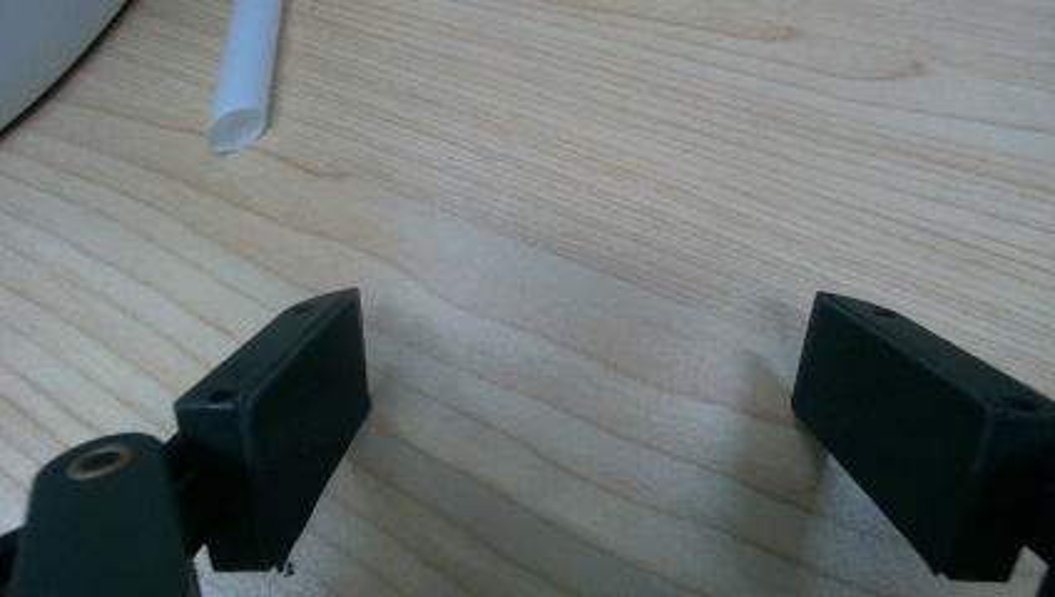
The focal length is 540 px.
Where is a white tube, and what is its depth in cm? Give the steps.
Position in the image: (242, 85)
Edge pixels: (220, 70), (268, 80)
Span in pixels = sqrt((268 - 220)^2 + (80 - 70)^2) = 49 px
Physical span ≈ 1.1 cm
Distance from the camera = focal length * physical span / span in pixels = 540 * 1.1 / 49 = 12.1 cm
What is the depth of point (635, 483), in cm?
9.4
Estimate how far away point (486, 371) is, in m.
0.10
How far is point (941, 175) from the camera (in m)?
0.13
